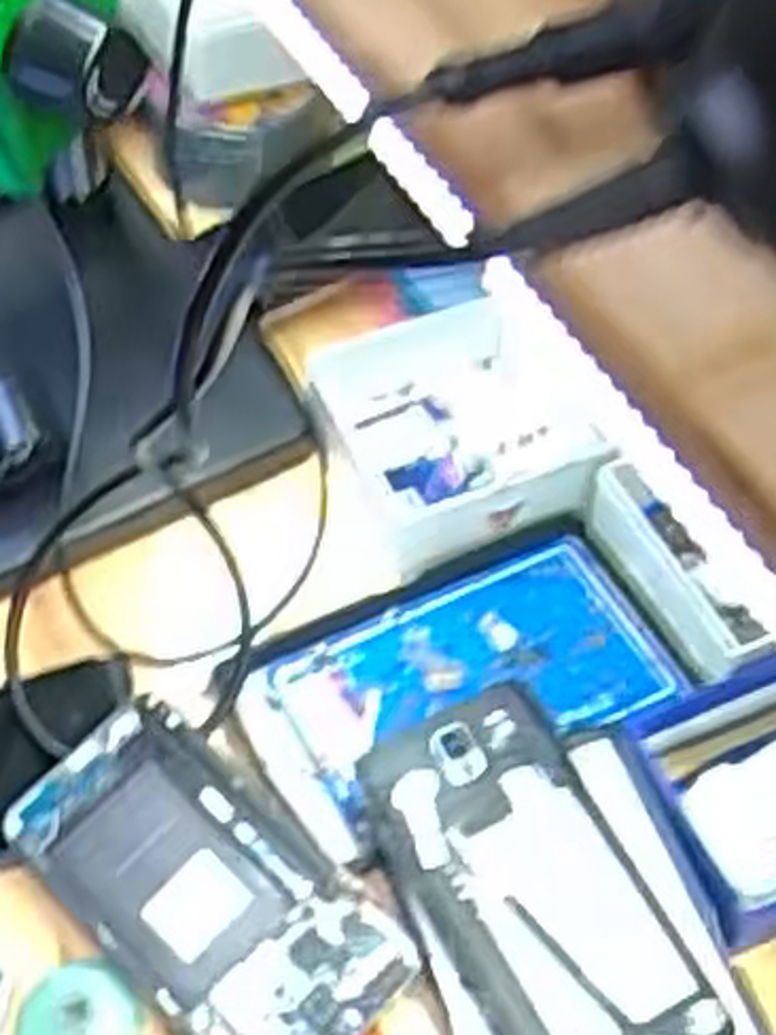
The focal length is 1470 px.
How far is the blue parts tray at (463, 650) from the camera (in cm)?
59.5
